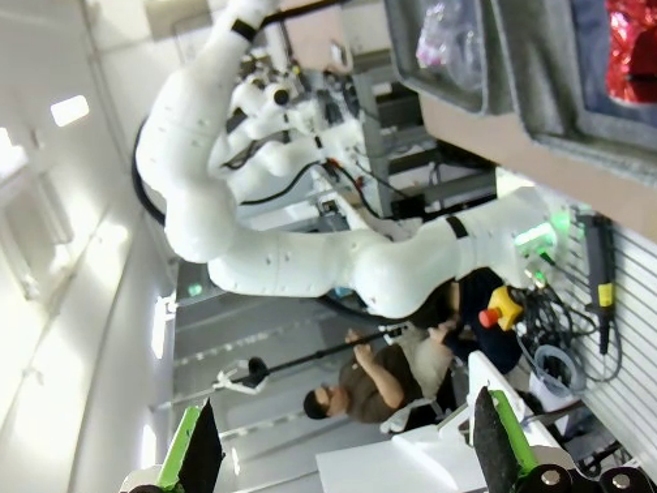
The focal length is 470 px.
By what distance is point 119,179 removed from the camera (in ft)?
15.10

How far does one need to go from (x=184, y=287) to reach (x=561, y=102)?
16.365 ft

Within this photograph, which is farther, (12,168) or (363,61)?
(12,168)

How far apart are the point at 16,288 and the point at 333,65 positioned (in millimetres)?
1921

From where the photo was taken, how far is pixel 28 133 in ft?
8.99

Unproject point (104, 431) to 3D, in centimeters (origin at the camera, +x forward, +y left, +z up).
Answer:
(256.0, 138.5, -112.0)

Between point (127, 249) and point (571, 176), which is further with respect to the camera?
point (127, 249)

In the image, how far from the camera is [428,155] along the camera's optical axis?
2.31 metres

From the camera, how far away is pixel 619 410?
0.75 m

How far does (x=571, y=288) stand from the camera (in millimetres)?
817

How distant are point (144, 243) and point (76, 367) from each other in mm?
2411

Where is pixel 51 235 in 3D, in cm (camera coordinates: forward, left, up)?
(269.2, 176.7, 10.0)

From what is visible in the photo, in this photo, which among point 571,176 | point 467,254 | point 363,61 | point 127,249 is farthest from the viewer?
point 127,249

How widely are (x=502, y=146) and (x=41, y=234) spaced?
9.068 feet

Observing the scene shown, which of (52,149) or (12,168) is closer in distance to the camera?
(12,168)

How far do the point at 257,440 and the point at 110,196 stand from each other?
8.525ft

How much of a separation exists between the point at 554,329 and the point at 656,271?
1.141 ft

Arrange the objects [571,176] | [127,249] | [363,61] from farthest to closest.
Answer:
[127,249] → [363,61] → [571,176]

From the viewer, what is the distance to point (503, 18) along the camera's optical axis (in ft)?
1.46

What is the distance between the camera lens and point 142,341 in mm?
3801

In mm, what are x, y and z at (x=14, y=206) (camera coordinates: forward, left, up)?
(2318, 1794, 263)

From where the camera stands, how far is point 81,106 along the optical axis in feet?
13.04

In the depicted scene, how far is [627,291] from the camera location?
67.8 centimetres
